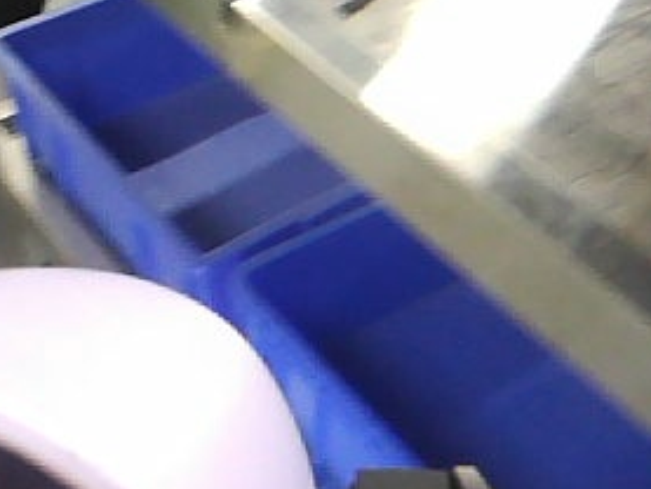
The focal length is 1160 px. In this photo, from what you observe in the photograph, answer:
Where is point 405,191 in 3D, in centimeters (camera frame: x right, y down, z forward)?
(4.2, -2.8, 61.7)

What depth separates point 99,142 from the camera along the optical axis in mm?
1397

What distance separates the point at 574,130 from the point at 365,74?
0.118 metres

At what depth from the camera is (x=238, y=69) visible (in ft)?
2.397

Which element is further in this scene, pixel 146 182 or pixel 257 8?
pixel 146 182

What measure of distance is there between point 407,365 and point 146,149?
1.500 ft

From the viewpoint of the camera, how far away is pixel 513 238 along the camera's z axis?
0.556 metres

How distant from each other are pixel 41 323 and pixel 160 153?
1.301 meters

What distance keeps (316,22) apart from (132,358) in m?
0.598

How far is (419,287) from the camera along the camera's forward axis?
118.8 centimetres

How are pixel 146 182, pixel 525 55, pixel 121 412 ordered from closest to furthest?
pixel 121 412, pixel 525 55, pixel 146 182

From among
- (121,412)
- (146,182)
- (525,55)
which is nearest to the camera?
(121,412)

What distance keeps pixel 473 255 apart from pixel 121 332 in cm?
48.3

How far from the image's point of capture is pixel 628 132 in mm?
627

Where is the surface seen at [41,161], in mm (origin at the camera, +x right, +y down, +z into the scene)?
(-331, -98, 1346)

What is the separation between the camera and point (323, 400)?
0.937 meters

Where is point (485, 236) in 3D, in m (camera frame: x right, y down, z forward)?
(0.078, -0.004, 0.573)

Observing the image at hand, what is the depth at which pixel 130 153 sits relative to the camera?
1.390 metres

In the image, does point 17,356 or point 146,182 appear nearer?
point 17,356

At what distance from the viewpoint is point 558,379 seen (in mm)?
1121

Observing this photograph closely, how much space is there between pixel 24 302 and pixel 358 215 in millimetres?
962

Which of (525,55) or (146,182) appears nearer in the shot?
(525,55)

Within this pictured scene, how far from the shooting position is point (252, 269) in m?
1.018
